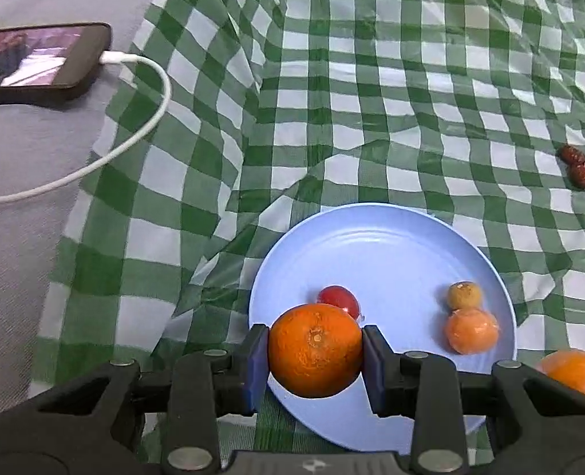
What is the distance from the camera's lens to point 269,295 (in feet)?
0.989

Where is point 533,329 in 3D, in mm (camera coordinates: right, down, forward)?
(200, 78, 308)

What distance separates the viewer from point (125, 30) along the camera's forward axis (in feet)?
0.932

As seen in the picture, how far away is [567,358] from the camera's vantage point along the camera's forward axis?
150mm

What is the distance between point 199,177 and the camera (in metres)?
0.300

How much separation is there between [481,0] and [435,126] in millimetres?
213

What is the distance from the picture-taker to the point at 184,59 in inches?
13.25

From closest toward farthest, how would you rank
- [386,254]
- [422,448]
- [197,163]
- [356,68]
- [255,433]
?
[422,448] < [255,433] < [197,163] < [386,254] < [356,68]

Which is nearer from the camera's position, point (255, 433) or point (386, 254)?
point (255, 433)

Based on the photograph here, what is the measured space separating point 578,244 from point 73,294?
16.90 inches

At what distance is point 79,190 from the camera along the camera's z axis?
0.720 feet

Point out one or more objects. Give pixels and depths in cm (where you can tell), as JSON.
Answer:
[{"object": "phone", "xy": [10, 67], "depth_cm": 20.9}, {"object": "white cable", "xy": [145, 130]}, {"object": "light blue plate", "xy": [388, 245], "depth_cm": 34.2}, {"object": "green-and-white checked cloth", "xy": [445, 50], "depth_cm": 50.1}]

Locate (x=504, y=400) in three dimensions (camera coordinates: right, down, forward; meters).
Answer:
(0.045, 0.035, 0.078)

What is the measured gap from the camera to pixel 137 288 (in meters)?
0.217

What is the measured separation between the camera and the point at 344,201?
375mm

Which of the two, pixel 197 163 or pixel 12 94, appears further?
pixel 197 163

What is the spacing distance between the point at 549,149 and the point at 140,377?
0.504m

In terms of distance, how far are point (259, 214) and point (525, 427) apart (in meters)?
0.305
